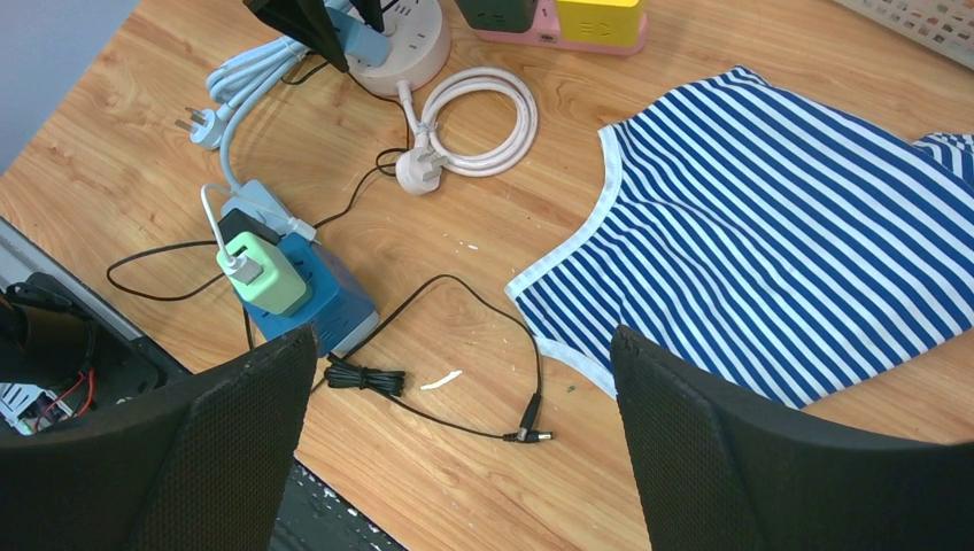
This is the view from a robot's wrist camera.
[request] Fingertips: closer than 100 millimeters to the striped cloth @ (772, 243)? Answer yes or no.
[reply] No
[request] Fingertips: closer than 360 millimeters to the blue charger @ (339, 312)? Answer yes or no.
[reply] Yes
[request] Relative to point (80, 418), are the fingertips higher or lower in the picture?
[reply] Higher
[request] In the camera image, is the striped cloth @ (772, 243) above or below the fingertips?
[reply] Above
